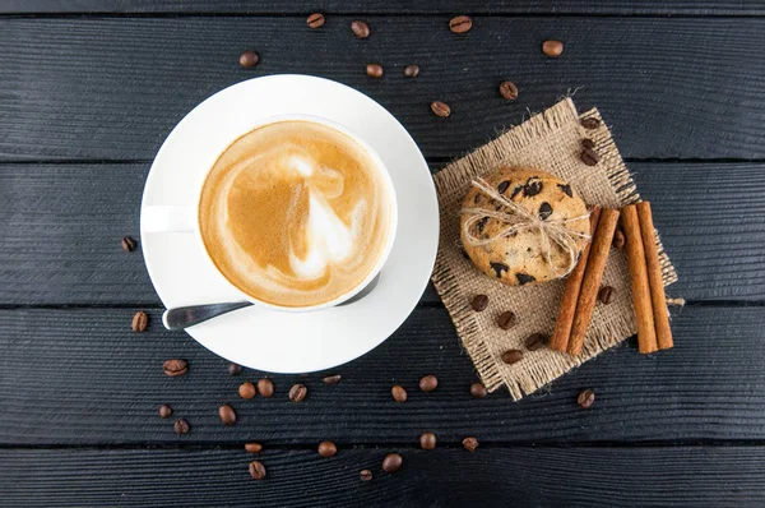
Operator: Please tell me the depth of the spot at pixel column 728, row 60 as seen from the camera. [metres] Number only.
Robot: 0.505
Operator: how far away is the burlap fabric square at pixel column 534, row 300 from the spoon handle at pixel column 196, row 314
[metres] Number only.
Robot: 0.192
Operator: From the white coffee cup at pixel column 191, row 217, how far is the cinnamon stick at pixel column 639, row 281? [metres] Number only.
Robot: 0.250
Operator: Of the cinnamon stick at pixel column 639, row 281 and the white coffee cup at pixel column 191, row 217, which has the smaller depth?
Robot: white coffee cup
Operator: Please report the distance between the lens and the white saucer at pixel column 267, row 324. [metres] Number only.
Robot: 0.438
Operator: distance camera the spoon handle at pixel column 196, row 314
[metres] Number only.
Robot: 0.427
